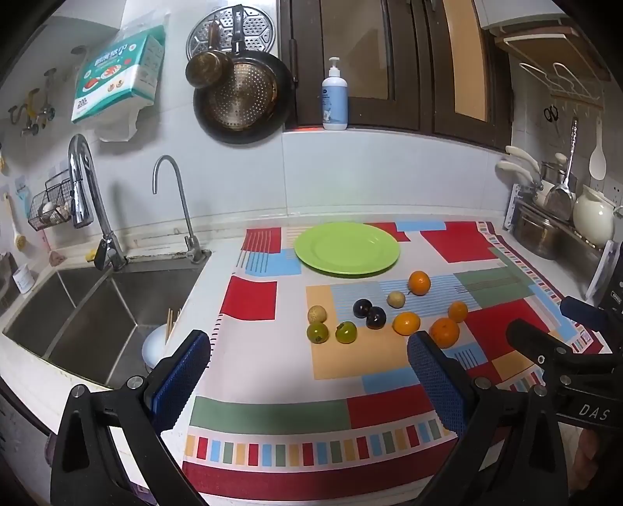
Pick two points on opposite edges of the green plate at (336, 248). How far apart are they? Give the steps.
Physical span: about 22.0 cm
Edge pixels: (294, 246), (399, 250)
Apparent span = sqrt((399 - 294)^2 + (250 - 246)^2) = 105 px
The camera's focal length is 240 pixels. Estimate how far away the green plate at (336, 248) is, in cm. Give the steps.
Depth = focal length * physical span / apparent span = 240 * 22.0 / 105 = 50.3 cm
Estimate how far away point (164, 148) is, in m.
0.47
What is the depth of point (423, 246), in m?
0.52
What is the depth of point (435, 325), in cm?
28.1
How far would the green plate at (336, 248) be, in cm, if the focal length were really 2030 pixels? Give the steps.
Depth = focal length * physical span / apparent span = 2030 * 22.0 / 105 = 425.3 cm
